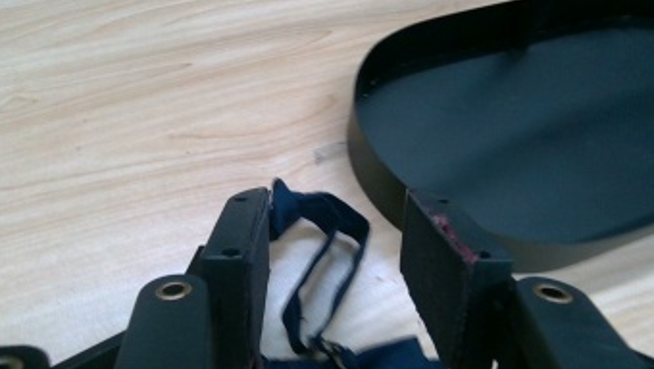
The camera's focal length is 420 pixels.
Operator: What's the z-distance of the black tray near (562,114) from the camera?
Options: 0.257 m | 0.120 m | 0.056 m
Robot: 0.257 m
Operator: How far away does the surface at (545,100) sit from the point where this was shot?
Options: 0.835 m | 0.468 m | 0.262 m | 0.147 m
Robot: 0.262 m
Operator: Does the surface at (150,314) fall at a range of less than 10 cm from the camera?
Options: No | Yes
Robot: Yes
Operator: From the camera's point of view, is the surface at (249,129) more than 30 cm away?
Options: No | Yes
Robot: No
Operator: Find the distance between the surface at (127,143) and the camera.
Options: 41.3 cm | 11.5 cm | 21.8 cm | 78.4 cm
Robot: 21.8 cm
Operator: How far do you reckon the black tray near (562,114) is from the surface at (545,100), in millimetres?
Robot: 13 mm.
